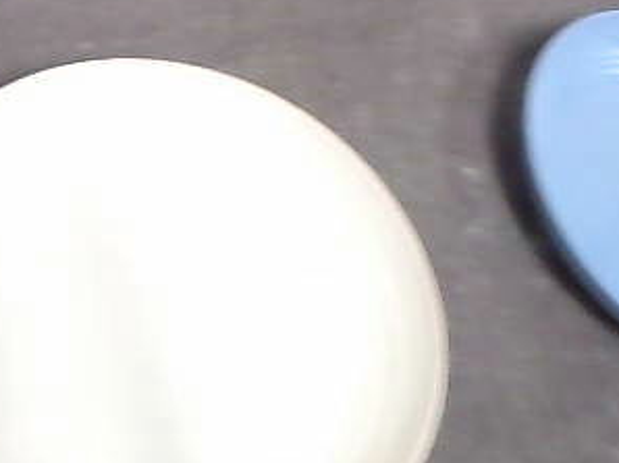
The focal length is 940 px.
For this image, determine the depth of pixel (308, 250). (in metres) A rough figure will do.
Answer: about 0.39 metres
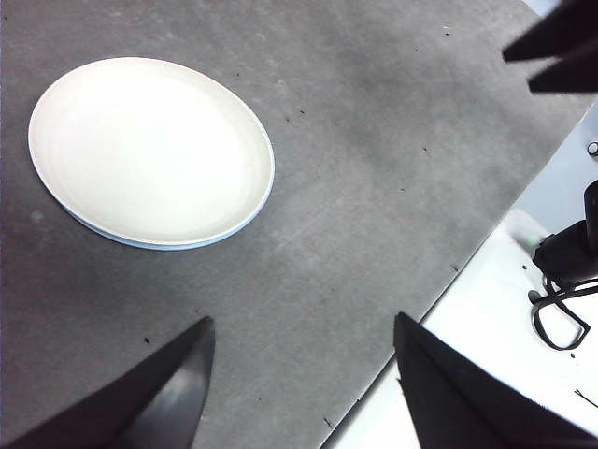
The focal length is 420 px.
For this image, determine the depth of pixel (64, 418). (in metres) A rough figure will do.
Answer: about 0.07 metres
